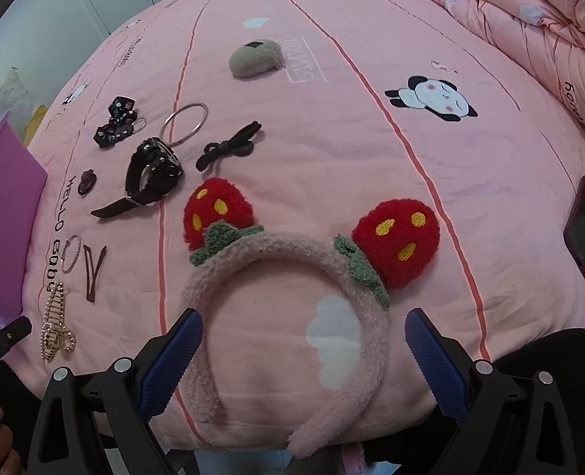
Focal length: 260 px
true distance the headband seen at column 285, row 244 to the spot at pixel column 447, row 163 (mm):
178
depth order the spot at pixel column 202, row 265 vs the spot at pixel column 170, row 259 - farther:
spot at pixel column 170, row 259
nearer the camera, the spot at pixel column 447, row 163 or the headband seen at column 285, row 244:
headband seen at column 285, row 244
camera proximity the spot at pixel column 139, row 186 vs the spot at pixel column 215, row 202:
spot at pixel column 215, row 202
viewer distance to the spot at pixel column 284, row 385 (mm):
160
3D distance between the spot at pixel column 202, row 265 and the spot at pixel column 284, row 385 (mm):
104
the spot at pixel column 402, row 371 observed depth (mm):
152
